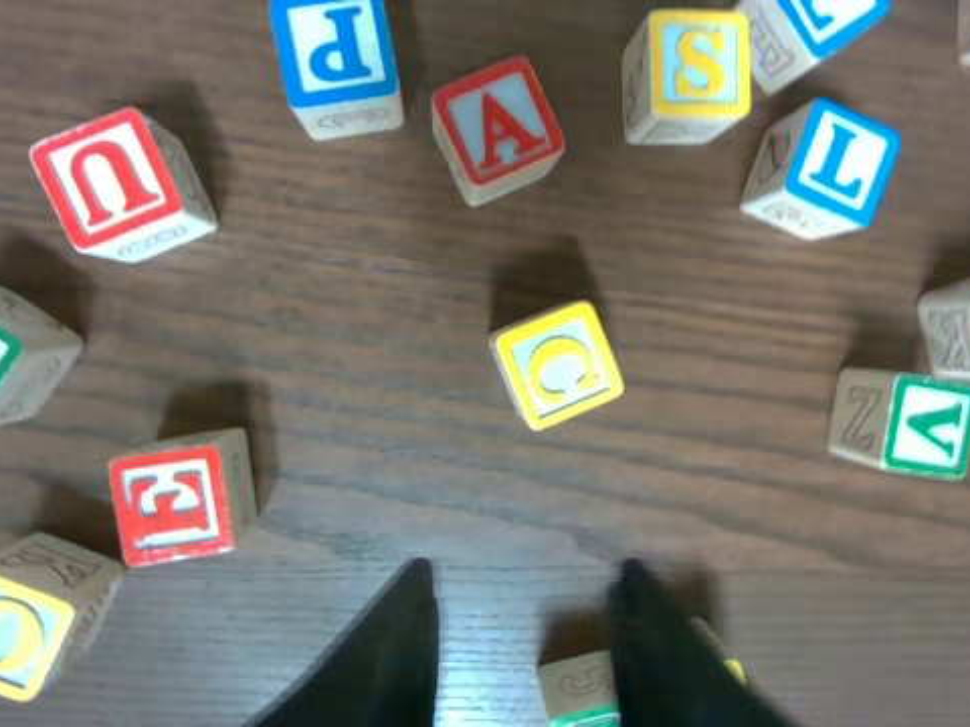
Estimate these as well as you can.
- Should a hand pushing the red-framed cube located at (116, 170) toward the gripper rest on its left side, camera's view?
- yes
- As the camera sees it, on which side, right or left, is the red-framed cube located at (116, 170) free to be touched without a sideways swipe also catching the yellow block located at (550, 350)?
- left
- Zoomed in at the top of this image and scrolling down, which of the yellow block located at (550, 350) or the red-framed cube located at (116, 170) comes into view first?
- the red-framed cube
